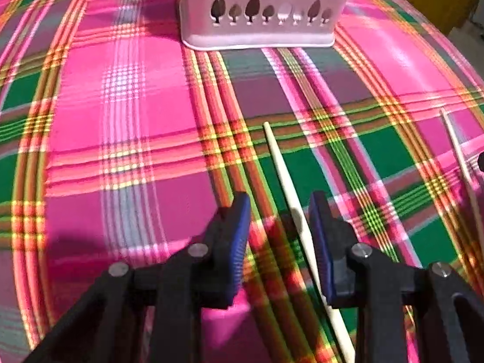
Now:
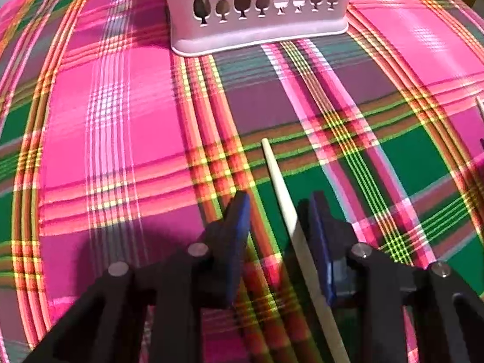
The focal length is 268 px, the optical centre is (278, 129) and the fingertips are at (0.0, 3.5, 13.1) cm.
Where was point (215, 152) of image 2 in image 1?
[223, 130]
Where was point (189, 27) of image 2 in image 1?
[203, 24]
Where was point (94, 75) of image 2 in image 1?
[109, 55]
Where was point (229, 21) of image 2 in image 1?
[238, 24]
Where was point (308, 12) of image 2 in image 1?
[304, 25]
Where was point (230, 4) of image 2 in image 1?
[241, 9]
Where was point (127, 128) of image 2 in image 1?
[142, 104]
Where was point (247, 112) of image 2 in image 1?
[250, 100]
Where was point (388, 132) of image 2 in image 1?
[365, 128]
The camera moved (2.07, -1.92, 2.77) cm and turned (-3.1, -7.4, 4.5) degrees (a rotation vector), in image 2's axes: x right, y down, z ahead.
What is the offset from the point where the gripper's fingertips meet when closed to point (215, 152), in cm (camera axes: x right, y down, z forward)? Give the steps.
In image 1: (223, 130)
Lens distortion: small
With the camera's turn undone = (223, 130) rotated by (3.1, 7.4, -4.5) degrees = (258, 118)
Shift in x = 258 - 215 = 43 px
Pixels from centre = 258 - 278 = -20 px
Depth = (focal length × move right - pixels from centre × move ahead) / shift = (268 × 2.07 - (-20) × 2.77) / 43 = (554.76 - (-55.4)) / 43 = 610.16 / 43 = 14.2 cm
Right of the camera = (x - centre x) × depth / focal length = (215 - 278) × 14.2 / 268 = -3.3 cm
Down from the camera = (y - centre y) × depth / focal length = (152 - 129) × 14.2 / 268 = 1.2 cm
Offset = (right, down, depth) - fingertips = (-3.3, 1.2, 14.2) - (0.0, 3.5, 13.1) = (-3.3, -2.3, 1.1) cm
Between the fingers? no
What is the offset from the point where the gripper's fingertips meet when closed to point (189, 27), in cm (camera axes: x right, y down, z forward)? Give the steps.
In image 1: (203, 24)
Lens distortion: large, but it has little effect on this depth
With the camera's turn undone = (203, 24) rotated by (3.1, 7.4, -4.5) degrees = (230, 15)
Shift in x = 230 - 189 = 41 px
Pixels from centre = 230 - 278 = -48 px
Depth = (focal length × move right - pixels from centre × move ahead) / shift = (268 × 2.07 - (-48) × 2.77) / 41 = (554.76 - (-132.96)) / 41 = 687.72 / 41 = 16.8 cm
Right of the camera ≈ -6.1 cm
Down from the camera ≈ -7.1 cm
Offset = (right, down, depth) - fingertips = (-6.1, -7.1, 16.8) - (0.0, 3.5, 13.1) = (-6.1, -10.6, 3.7) cm
Between the fingers? no
